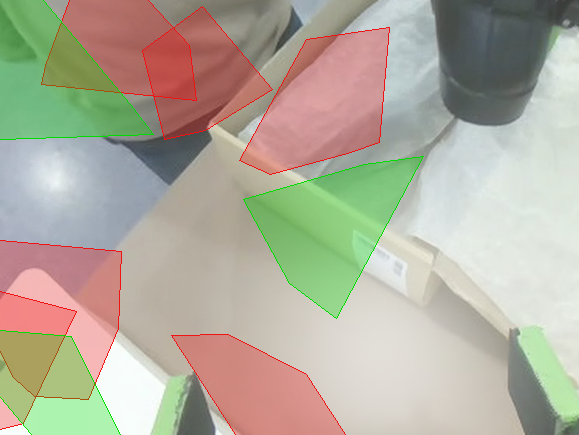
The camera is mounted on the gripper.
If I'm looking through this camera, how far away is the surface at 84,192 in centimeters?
Roughly 175.1 centimetres
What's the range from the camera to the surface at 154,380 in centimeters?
Roughly 35.0 centimetres
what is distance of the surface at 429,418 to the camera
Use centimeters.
Roughly 44.6 centimetres
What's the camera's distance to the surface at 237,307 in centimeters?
Roughly 51.4 centimetres
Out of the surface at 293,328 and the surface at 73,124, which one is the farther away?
The surface at 73,124
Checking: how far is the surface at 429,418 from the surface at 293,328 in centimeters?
Roughly 14.4 centimetres
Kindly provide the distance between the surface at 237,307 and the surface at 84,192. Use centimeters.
Roughly 139.3 centimetres
